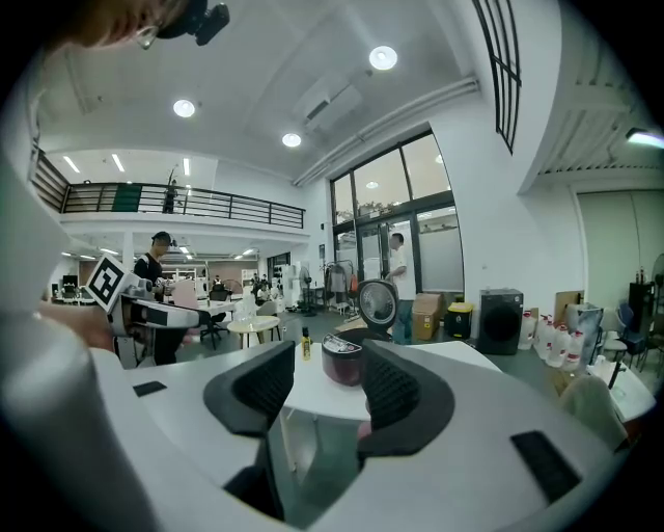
| the surface at 280,215 vs the cooker at 342,356 nearer camera | The cooker at 342,356 |
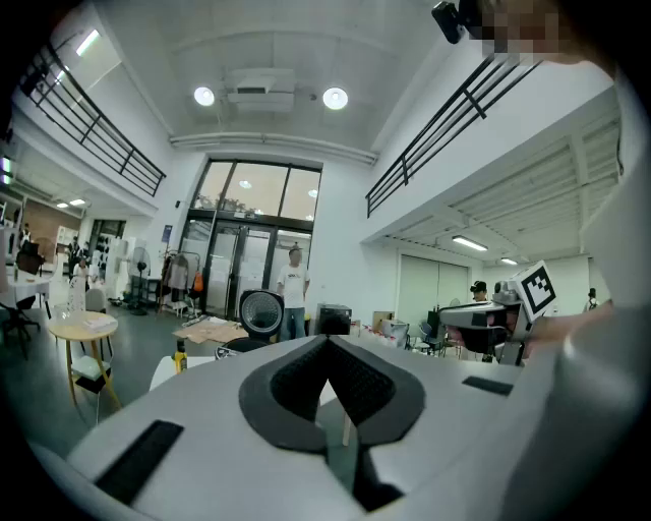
| the surface at 195,288 vs the raised lid at 262,311 nearer camera | The raised lid at 262,311 |
